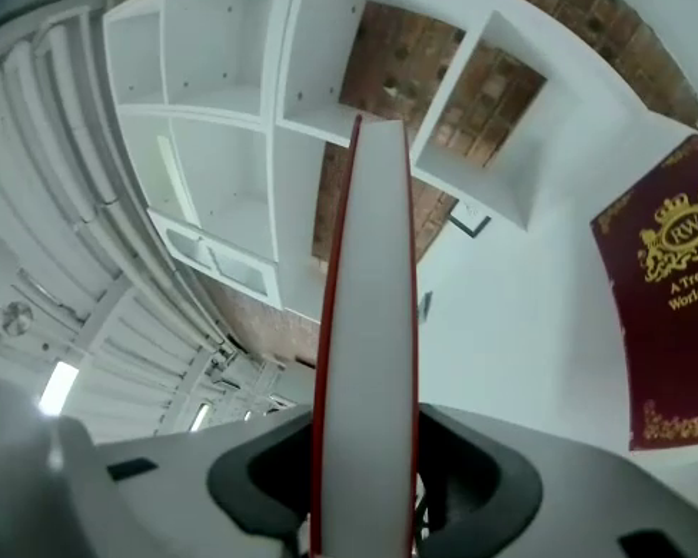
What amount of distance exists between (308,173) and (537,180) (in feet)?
1.833

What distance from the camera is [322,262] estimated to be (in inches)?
43.67

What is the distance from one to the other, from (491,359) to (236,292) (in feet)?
6.682

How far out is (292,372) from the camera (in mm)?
2693

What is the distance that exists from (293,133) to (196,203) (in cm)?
42.8

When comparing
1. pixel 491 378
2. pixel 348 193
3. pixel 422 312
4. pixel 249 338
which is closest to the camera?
pixel 348 193

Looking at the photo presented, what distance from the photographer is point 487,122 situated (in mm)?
430

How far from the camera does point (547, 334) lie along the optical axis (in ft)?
0.660

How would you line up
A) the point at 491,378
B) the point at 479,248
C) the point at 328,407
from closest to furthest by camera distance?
the point at 328,407 < the point at 491,378 < the point at 479,248

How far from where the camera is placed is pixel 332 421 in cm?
7.4

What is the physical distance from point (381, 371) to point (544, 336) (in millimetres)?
268

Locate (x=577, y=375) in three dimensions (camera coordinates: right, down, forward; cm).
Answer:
(23.1, 9.4, 13.6)

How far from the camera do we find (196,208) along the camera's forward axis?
642 millimetres

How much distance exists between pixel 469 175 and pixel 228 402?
548.5 cm

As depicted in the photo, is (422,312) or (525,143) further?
(422,312)

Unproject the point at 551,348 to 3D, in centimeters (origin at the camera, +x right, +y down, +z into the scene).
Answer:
(24.1, 7.9, 18.5)

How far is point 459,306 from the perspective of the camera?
1.578 feet

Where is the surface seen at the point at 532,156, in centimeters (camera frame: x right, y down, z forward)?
(38.6, -28.2, 34.7)

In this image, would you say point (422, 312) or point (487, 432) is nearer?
point (487, 432)

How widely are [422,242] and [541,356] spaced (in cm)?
64.2

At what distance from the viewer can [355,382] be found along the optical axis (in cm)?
7.9

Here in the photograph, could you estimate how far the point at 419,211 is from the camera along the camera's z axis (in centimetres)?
70.3

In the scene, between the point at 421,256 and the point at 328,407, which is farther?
the point at 421,256
